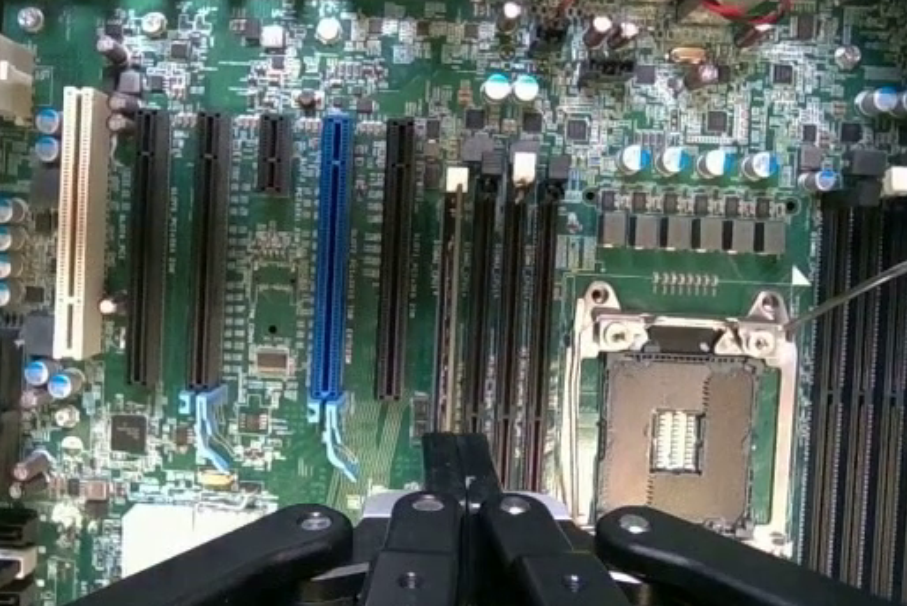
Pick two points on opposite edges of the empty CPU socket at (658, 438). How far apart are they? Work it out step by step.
True size ~ 4.9 cm
Edge pixels: (602, 434), (750, 445)
Size in pixels = sqrt((750 - 602)**2 + (445 - 434)**2) = 148 px
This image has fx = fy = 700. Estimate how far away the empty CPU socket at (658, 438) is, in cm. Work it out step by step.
Distance from the camera = focal length * true size / size in pixels = 700 * 4.9 / 148 = 23.2 cm
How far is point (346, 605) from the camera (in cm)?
10.1
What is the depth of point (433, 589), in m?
0.084
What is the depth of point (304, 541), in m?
0.099
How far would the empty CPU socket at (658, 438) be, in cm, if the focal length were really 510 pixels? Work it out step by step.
Distance from the camera = focal length * true size / size in pixels = 510 * 4.9 / 148 = 16.9 cm
